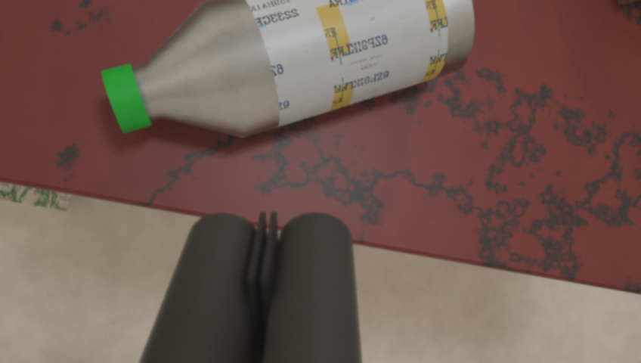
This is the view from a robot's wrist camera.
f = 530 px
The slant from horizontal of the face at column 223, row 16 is 28°.
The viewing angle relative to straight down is 13°.
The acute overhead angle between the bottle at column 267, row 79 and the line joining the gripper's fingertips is 19°.
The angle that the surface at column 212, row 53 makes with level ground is 31°.
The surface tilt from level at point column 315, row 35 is 9°.
